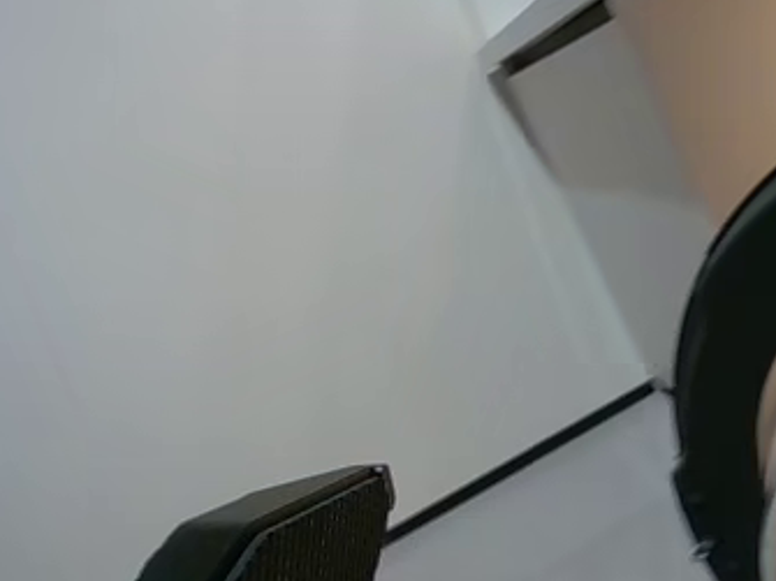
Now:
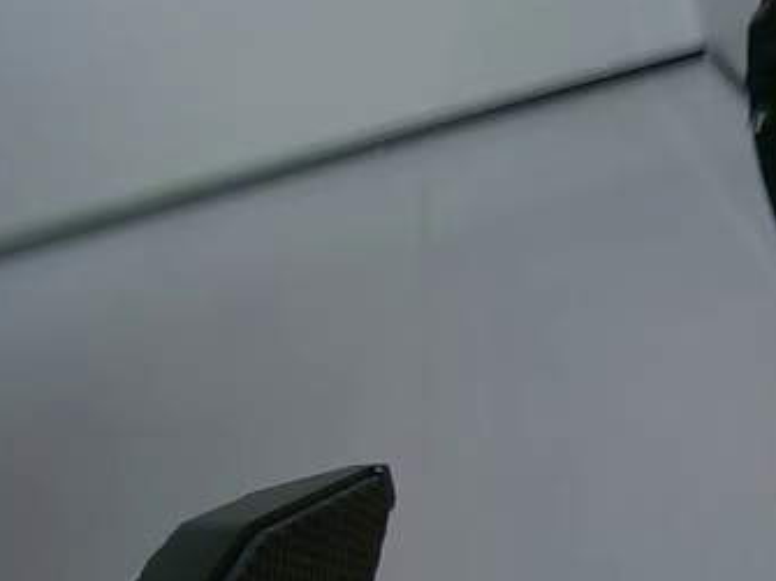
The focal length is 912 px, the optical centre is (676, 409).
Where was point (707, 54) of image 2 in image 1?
[657, 390]
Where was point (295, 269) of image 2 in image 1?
out of view
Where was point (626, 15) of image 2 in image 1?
[576, 374]
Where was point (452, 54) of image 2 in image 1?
[428, 448]
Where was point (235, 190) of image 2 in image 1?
out of view
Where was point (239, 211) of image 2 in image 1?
out of view
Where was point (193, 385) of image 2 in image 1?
out of view
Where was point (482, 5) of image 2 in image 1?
[447, 401]
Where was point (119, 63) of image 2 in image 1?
[126, 536]
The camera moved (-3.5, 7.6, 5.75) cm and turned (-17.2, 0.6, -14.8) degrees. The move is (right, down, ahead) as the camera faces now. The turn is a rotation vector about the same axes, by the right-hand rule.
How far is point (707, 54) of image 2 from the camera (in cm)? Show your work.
In image 1: (657, 390)
Lens distortion: small
Corrected for the turn = (657, 390) rotated by (17.2, -0.6, 14.8) degrees = (689, 103)
Parallax in y = 103 - 54 = 49 px
Pixels from centre = 103 - 409 = -306 px
Depth = (focal length · move down - pixels from centre · move ahead) / parallax = (912 · 7.6 - (-306) · 5.75) / 49 = (6931.2 - (-1759.5)) / 49 = 8690.7 / 49 = 177.4 cm
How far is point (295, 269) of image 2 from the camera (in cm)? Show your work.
In image 1: out of view, so can't triangulate
Estimated depth ≈ 142.5 cm
